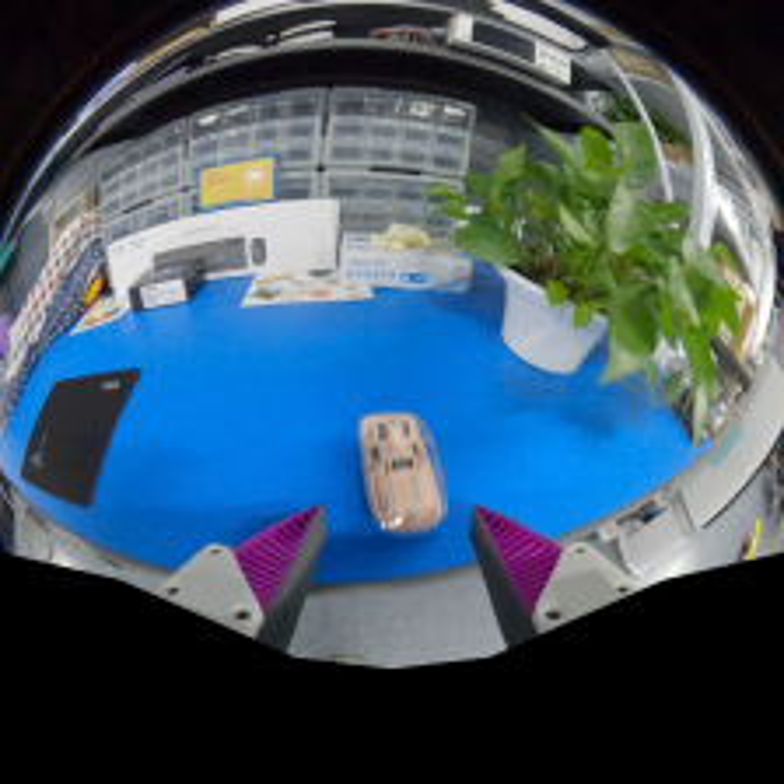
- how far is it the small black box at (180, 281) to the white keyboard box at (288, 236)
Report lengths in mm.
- 211 mm.
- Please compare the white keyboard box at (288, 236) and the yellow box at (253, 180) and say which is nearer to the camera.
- The yellow box.
